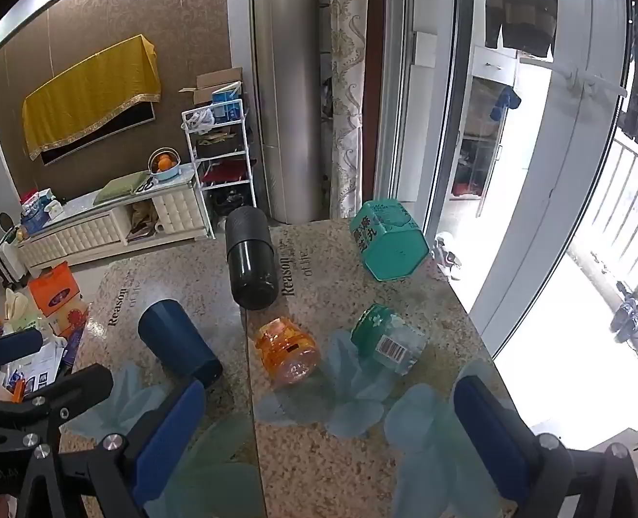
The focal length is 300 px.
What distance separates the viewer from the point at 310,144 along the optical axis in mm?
1597

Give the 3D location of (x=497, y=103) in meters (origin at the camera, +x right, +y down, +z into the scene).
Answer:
(0.947, -0.884, 1.252)

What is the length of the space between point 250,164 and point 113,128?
1.061m

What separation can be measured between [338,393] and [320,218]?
5.325 ft

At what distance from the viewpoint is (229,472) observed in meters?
0.257

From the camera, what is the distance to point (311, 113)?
58.89 inches

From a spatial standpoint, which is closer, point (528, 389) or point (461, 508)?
point (461, 508)

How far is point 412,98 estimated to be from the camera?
139.1 centimetres

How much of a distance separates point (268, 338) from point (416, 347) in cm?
16.8

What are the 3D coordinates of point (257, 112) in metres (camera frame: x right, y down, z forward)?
(-0.341, -0.821, 1.492)

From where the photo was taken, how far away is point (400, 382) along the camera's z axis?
338 millimetres

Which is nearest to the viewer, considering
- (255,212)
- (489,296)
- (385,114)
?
(255,212)

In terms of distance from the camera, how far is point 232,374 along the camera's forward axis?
35.5cm

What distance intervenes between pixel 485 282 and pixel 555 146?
0.468 meters

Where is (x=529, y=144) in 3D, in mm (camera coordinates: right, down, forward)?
(1493, -883, 1641)

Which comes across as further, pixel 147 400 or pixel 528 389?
pixel 528 389

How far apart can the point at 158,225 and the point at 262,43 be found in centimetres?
128.6

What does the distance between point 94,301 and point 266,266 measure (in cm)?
37.7

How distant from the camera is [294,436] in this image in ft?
0.959

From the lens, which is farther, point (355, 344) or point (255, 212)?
point (255, 212)

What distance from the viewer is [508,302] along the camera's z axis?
69.6cm

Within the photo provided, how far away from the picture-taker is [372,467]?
0.853ft

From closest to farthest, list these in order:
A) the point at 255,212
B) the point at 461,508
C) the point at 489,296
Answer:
the point at 461,508 < the point at 255,212 < the point at 489,296
